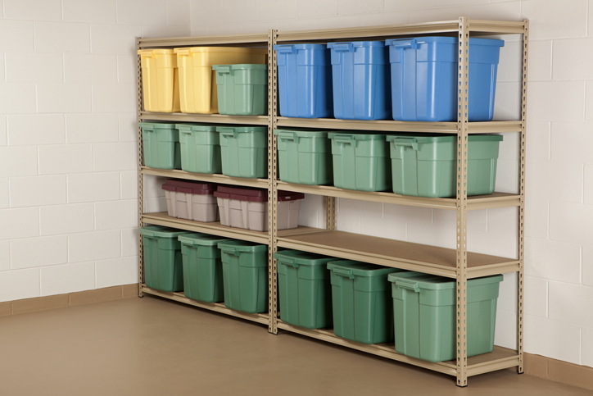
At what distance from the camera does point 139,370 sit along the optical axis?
4.84 meters

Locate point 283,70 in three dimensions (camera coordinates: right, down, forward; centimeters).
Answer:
(-9, -92, 527)

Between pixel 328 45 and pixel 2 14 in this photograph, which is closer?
pixel 328 45

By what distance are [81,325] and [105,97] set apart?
2.11 m

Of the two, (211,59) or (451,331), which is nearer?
(451,331)

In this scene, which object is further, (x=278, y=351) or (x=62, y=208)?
(x=62, y=208)

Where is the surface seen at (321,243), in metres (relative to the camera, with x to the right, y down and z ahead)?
(0.19, 0.34, 5.46)

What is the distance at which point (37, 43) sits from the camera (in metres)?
6.27

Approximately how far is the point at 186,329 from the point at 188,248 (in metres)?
0.77

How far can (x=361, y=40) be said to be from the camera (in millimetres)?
5355

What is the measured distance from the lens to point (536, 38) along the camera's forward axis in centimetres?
457

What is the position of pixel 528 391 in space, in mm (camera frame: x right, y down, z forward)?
(1424, 1186, 4473)

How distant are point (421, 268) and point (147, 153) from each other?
3.13m

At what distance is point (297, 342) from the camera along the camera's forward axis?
5.50m

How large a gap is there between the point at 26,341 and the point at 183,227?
163 centimetres

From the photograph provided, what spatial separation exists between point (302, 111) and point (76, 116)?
243cm

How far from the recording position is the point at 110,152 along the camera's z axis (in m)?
6.80

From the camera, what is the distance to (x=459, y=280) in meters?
4.48

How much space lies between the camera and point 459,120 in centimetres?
438

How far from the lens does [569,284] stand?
455 centimetres

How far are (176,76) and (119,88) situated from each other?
78 centimetres
